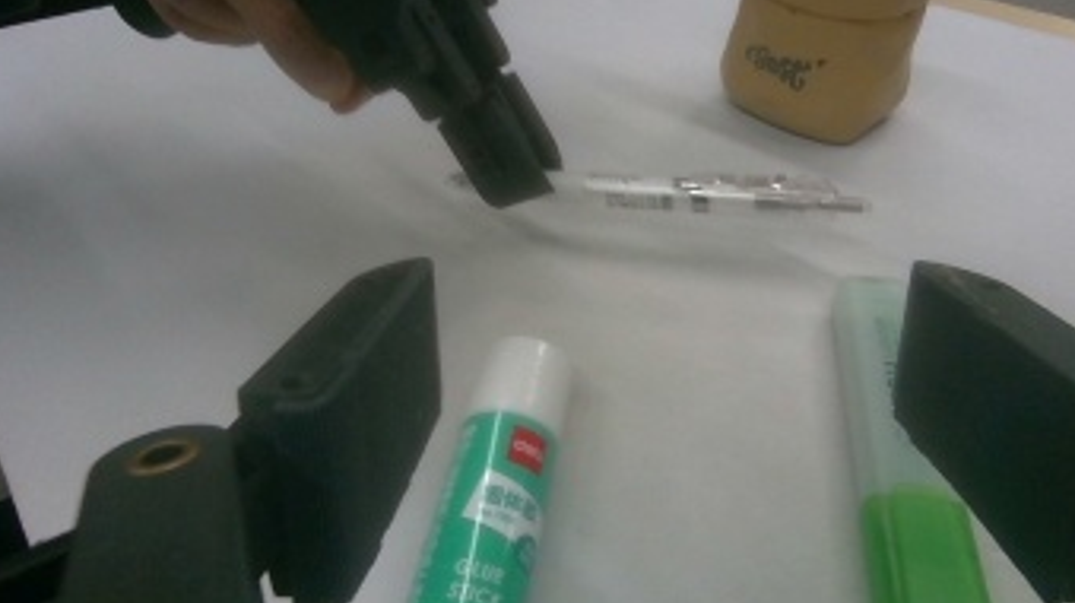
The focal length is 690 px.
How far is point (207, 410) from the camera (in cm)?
20.3
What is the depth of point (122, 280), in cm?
24.7
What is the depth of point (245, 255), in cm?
25.8
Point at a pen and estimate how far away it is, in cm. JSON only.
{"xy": [715, 192], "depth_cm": 24.2}
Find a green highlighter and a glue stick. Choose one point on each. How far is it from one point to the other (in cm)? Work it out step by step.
Green highlighter: pixel (924, 572), depth ≈ 14.8 cm
Glue stick: pixel (467, 595), depth ≈ 13.6 cm
Difference in the image plane ≈ 9.6 cm
Depth difference = 14.8 - 13.6 = 1.2 cm
Total distance = sqrt(difference in the image plane^2 + depth difference^2) = sqrt(9.6^2 + 1.2^2) = 9.7 cm
